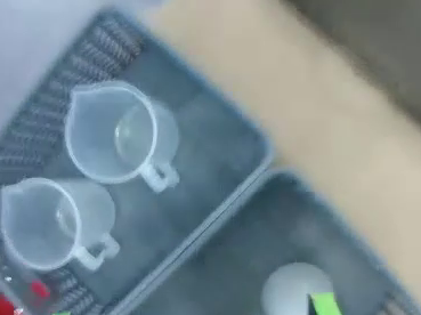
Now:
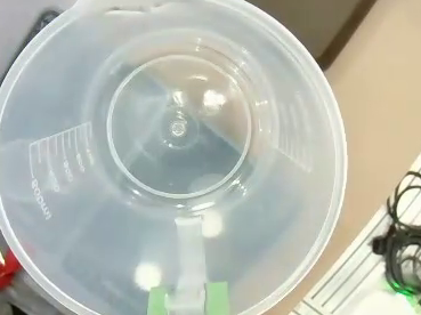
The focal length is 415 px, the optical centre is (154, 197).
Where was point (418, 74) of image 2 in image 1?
out of view
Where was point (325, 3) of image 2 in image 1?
out of view
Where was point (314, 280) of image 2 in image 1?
out of view
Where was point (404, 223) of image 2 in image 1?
out of view
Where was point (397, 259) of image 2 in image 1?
out of view
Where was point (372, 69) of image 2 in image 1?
out of view
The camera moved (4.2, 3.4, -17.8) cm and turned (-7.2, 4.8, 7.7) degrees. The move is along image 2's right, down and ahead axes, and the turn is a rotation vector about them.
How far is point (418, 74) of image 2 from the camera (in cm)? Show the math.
Same point in image 1: out of view, so can't triangulate
Depth by eye: about 55.8 cm
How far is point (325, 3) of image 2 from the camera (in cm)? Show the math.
Same point in image 1: out of view, so can't triangulate
Depth by eye: about 55.7 cm
